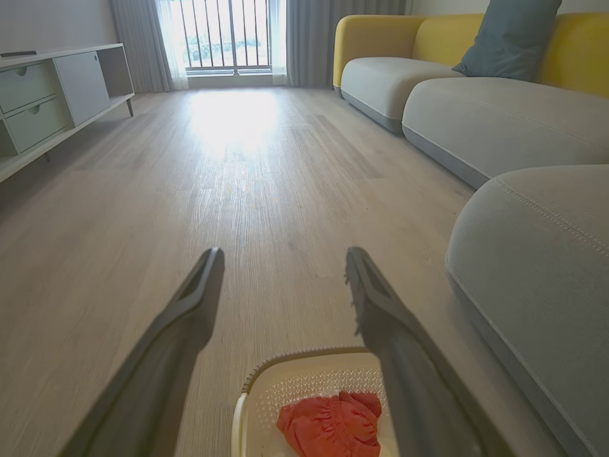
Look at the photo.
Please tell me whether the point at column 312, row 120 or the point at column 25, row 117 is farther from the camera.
point at column 312, row 120
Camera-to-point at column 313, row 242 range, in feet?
3.1
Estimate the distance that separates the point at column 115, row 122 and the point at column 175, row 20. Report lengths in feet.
4.8
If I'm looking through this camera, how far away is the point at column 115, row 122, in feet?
6.7
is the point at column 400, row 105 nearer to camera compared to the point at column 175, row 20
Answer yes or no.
yes
